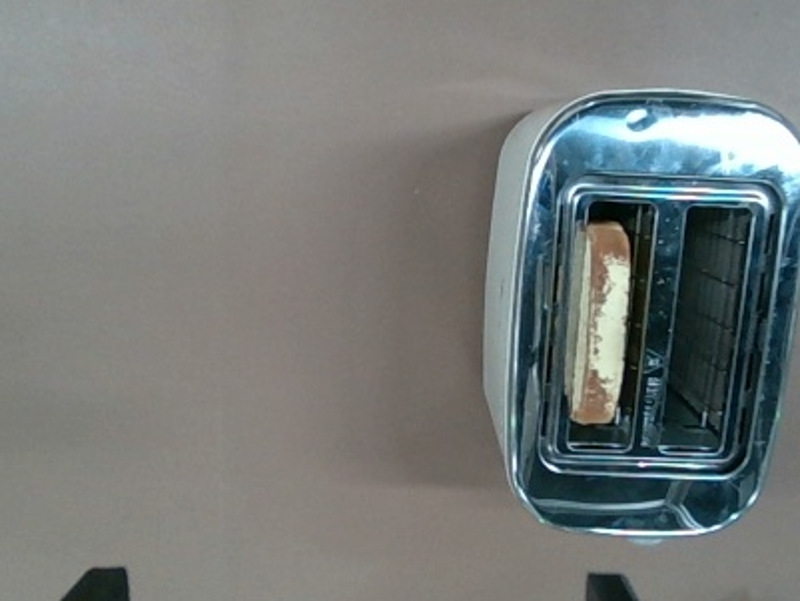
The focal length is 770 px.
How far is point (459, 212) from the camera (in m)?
0.583
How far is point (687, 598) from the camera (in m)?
0.651
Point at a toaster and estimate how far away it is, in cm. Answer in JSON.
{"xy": [693, 180], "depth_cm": 39.8}
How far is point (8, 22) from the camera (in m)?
0.552
